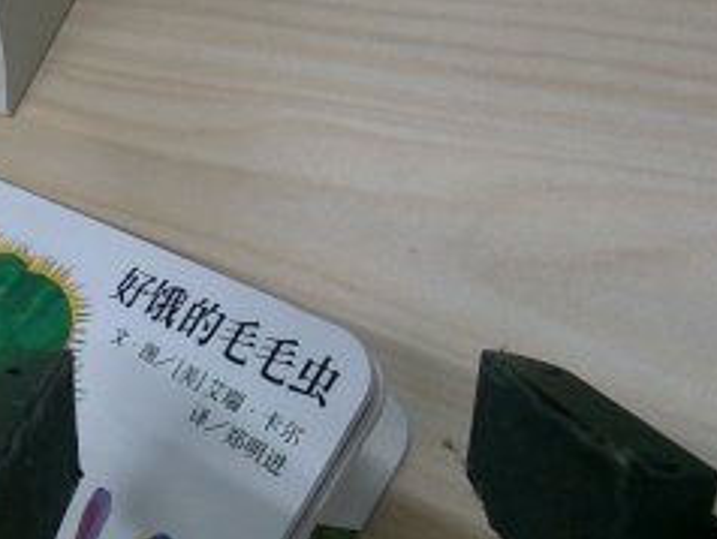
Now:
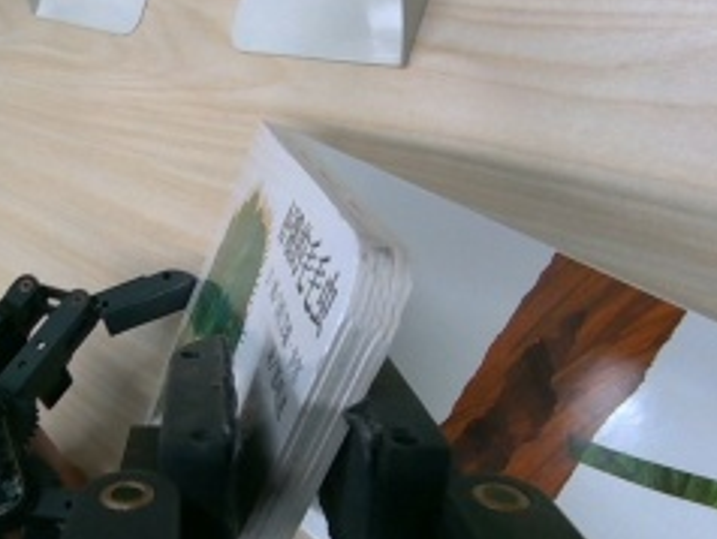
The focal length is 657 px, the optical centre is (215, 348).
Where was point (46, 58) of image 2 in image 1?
out of view
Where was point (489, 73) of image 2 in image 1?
[87, 128]
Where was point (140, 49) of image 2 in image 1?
out of view
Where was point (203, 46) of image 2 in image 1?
out of view
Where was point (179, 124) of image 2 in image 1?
out of view
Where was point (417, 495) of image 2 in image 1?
on the gripper
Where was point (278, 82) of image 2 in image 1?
out of view
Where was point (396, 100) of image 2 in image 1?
out of view
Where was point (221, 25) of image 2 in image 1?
out of view
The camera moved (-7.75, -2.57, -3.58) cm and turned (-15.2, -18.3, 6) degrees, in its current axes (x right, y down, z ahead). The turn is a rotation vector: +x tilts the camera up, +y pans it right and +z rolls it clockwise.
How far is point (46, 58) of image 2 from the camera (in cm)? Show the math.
Match in image 1: out of view, so can't triangulate
Estimated depth ≈ 35.5 cm
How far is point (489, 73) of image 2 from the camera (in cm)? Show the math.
Match in image 1: (87, 128)
Lens distortion: small
Corrected for the turn = (87, 128) rotated by (15.2, 18.3, -6) degrees = (262, -79)
Shift in x = 262 - 489 = -227 px
Pixels from centre = 262 - 215 = 47 px
Depth = (focal length * move right - pixels from centre * move ahead) / shift = (657 * (-7.75) - 47 * (-3.58)) / (-227) = (-5091.75 - (-168.26)) / (-227) = -4923.49 / (-227) = 21.7 cm
